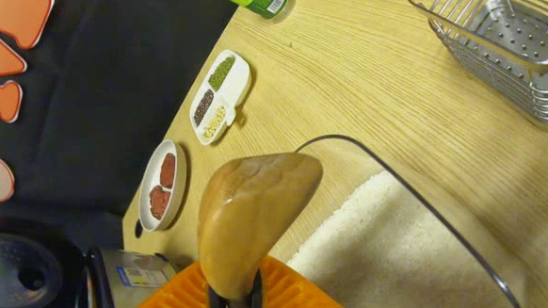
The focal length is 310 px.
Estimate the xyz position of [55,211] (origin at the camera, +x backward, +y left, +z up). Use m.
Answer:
(-0.764, 0.680, -0.232)

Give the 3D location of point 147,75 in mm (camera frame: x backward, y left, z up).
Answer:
(-627, 288, 200)

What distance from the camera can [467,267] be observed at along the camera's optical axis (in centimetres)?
15.5

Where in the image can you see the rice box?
(457, 275)

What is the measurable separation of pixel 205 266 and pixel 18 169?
84.8cm

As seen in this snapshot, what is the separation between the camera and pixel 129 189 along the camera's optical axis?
0.837 metres

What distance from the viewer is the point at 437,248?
0.179 meters

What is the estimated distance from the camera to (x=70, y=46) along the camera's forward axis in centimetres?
49.7

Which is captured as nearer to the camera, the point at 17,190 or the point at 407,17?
the point at 407,17

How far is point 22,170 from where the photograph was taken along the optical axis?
624 mm

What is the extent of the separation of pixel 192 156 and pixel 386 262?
42.2 centimetres

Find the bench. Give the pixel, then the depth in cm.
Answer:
[380,49], 26.6 cm

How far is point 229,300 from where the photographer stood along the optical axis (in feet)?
0.338

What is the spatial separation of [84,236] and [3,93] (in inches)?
25.49

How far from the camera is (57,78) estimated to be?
1.738ft

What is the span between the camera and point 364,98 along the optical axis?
0.273 meters

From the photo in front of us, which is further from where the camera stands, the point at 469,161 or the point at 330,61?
the point at 330,61

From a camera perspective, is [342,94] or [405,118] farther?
[342,94]

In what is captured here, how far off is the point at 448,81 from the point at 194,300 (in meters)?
0.233
